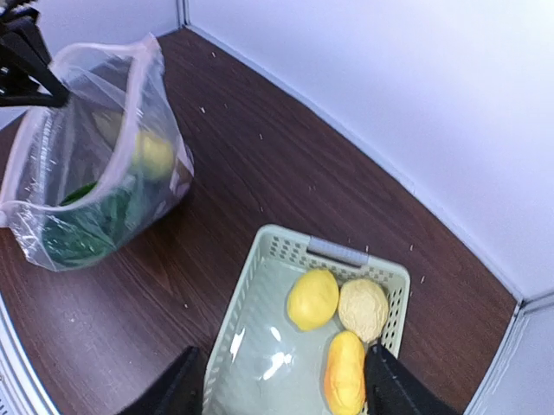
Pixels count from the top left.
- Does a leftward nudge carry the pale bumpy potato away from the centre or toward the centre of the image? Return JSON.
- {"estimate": "toward the centre"}
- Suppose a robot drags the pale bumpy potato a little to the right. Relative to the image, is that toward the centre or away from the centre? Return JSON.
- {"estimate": "away from the centre"}
